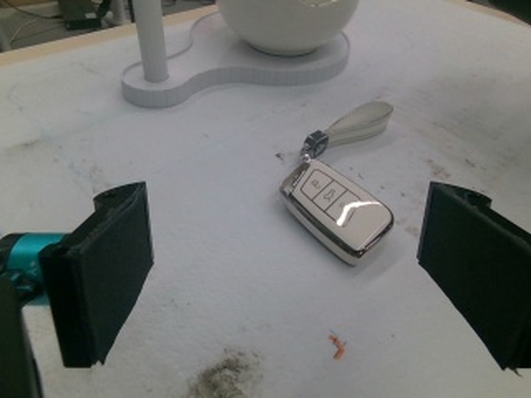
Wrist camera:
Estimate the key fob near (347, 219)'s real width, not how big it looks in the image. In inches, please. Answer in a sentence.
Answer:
The real-world width of the key fob near (347, 219) is close to 1.5 in.
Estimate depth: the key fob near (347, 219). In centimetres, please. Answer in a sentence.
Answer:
In this image, the depth of the key fob near (347, 219) is roughly 20.0 cm.
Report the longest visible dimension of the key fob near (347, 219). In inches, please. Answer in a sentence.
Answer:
Physically, the key fob near (347, 219) is about 2.5 in in length.
